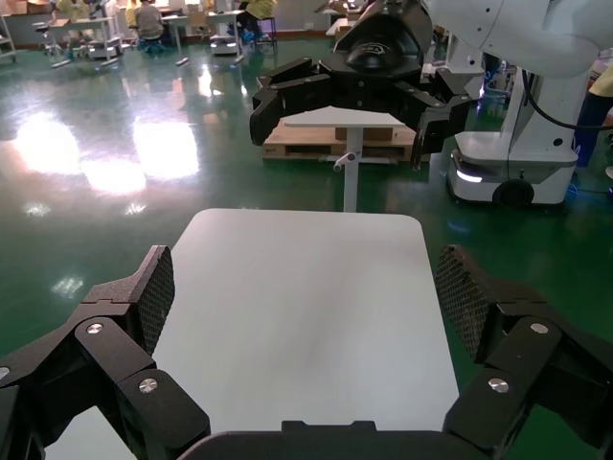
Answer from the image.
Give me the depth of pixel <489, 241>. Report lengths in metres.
approx. 2.10 metres
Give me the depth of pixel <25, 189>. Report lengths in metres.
approx. 2.62 metres
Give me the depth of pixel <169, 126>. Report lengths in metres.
approx. 3.55 metres
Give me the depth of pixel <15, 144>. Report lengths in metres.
approx. 3.16 metres
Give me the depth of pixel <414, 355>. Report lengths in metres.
approx. 0.66 metres
